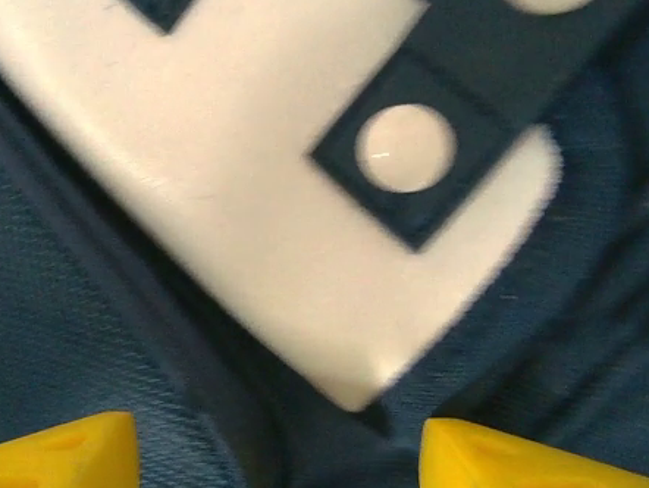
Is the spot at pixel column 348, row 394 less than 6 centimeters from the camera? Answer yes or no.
No.

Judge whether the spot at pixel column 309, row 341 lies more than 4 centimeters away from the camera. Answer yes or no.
Yes.

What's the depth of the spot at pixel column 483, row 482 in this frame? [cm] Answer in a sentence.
The spot at pixel column 483, row 482 sits 7.2 centimeters from the camera.

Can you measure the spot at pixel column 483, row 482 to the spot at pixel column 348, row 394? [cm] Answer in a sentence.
The distance of the spot at pixel column 483, row 482 from the spot at pixel column 348, row 394 is about 2.9 centimeters.

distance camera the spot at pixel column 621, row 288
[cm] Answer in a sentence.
Relative to the camera, the spot at pixel column 621, row 288 sits at a depth of 8.5 centimeters.

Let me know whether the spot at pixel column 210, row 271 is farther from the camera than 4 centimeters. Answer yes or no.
Yes.

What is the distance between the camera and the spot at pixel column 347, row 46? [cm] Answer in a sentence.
The distance between the lens and the spot at pixel column 347, row 46 is 9.0 centimeters.

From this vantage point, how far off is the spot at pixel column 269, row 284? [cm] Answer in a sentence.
Measured from the camera, the spot at pixel column 269, row 284 is 9.7 centimeters away.

